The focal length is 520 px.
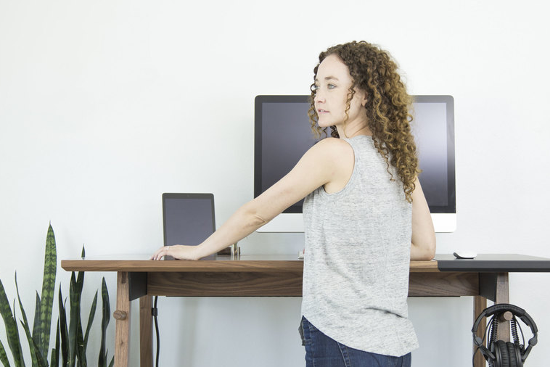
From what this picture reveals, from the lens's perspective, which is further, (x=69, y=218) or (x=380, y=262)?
(x=69, y=218)

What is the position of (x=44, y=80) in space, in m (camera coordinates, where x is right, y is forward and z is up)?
(-1.02, 2.35, 0.46)

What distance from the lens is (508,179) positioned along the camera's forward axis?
2178 millimetres

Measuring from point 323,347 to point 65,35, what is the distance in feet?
6.39

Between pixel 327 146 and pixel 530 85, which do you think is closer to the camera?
pixel 327 146

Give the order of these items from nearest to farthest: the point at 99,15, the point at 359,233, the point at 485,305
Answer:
the point at 359,233, the point at 485,305, the point at 99,15

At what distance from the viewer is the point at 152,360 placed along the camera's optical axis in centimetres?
219

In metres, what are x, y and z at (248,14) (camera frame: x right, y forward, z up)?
(-0.11, 2.29, 0.74)

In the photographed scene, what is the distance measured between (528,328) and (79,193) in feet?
6.64

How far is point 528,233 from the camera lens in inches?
85.2

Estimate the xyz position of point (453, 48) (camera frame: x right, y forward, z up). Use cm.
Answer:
(78, 223, 59)

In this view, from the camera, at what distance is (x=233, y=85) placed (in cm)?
228

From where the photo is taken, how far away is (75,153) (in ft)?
7.59

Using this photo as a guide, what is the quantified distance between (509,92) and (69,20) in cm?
196

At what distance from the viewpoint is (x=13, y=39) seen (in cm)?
238

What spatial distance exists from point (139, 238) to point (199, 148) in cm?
47

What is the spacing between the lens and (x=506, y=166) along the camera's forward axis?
218 centimetres

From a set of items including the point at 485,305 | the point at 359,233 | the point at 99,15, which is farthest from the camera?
the point at 99,15

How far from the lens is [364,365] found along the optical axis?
101 cm

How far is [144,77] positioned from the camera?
2312 millimetres

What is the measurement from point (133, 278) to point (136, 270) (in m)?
0.19

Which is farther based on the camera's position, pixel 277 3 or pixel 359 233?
pixel 277 3

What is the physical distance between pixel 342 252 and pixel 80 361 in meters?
1.45
